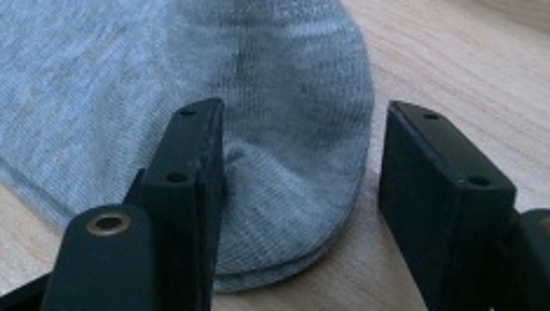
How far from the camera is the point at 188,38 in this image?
0.329 ft

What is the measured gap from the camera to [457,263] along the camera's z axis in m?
0.072

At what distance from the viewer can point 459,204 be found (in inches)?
2.67

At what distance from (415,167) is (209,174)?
3.2cm

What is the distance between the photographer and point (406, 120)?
0.282ft

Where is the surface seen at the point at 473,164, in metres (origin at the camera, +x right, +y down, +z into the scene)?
(0.028, 0.001, 0.072)

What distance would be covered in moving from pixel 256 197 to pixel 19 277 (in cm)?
5.7

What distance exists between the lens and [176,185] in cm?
6.8

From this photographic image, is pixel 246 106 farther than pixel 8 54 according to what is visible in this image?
No

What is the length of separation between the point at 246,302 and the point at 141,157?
0.115ft

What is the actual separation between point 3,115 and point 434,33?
0.107m

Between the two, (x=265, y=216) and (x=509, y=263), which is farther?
(x=265, y=216)

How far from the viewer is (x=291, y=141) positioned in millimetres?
96

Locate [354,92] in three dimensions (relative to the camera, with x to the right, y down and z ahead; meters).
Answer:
(0.014, -0.011, 0.090)

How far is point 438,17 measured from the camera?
0.430ft

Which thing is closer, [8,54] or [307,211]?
[307,211]

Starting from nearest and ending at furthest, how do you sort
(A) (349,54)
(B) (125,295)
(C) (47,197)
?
(B) (125,295), (A) (349,54), (C) (47,197)

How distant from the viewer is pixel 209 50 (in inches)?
3.85

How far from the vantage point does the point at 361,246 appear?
0.337 feet

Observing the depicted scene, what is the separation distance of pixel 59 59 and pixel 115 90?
2.1 centimetres

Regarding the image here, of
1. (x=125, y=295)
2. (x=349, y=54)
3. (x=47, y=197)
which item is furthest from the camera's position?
(x=47, y=197)

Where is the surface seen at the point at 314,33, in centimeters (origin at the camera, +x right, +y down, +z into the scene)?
(0.7, -2.1, 8.8)

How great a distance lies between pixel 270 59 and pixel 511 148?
59 mm
